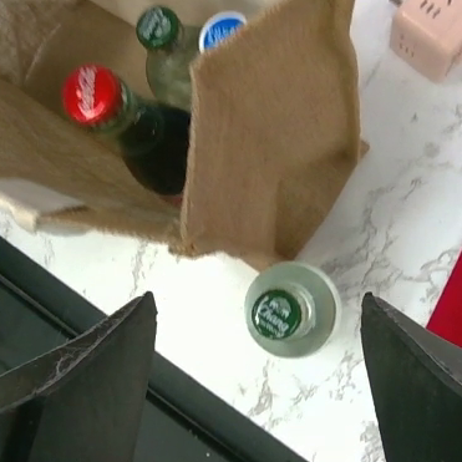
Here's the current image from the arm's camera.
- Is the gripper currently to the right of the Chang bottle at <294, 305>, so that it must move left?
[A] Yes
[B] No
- [B] No
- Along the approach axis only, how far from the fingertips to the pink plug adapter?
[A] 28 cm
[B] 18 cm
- [A] 28 cm
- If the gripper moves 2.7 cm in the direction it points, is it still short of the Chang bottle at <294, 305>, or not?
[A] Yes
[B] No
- [A] Yes
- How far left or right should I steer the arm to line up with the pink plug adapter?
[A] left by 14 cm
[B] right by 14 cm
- [B] right by 14 cm
